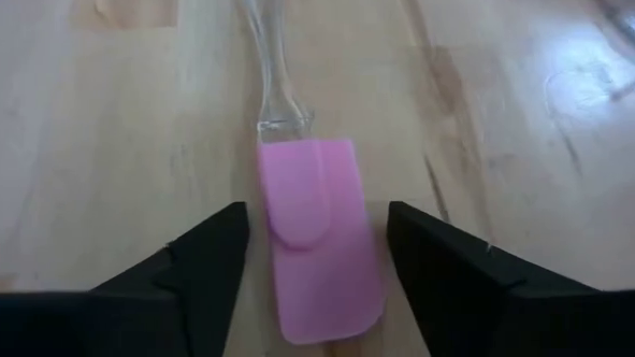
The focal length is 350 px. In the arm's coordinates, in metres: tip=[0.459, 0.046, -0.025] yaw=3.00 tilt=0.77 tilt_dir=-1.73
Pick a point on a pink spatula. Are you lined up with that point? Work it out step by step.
Pink spatula: pixel (314, 233)
Where the gripper would land if lowered straight down: (325, 221)
Offset right in the image ~ -0.006 m
Offset up in the image ~ -0.008 m
Image right, in the arm's axes = (cos(yaw), sin(yaw)) = (cos(3.00), sin(3.00)) = (-0.990, 0.141)
Image up, in the arm's axes = (-sin(yaw), cos(yaw)) = (-0.141, -0.990)
Move = offset right * image right + offset up * image up = -0.006 * (-0.990, 0.141) + (-0.008) * (-0.141, -0.990) = (0.007, 0.007) m
Goal = tip + move = (0.459, 0.046) + (0.007, 0.007) = (0.466, 0.053) m
Length of the move = sqrt(0.007**2 + 0.007**2) = 0.010 m
Lined up (within 0.02 m)? 0.010 < 0.02, so yes
